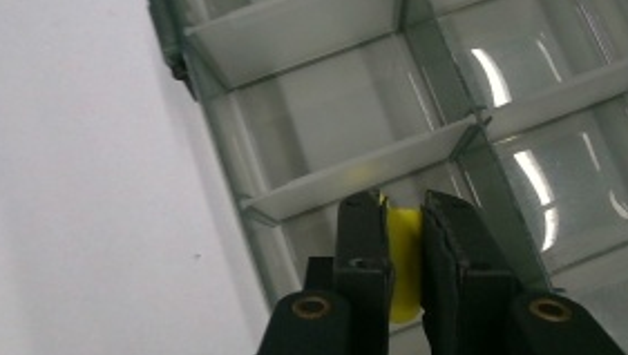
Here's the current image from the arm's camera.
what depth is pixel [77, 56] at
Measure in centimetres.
about 18.1 cm
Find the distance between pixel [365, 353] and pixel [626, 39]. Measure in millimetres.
about 151 mm
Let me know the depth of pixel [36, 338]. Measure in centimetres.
about 16.3 cm
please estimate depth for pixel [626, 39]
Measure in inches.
about 6.2 in
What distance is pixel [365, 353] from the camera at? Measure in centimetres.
about 6.9 cm
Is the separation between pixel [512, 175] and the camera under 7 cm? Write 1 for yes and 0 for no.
0
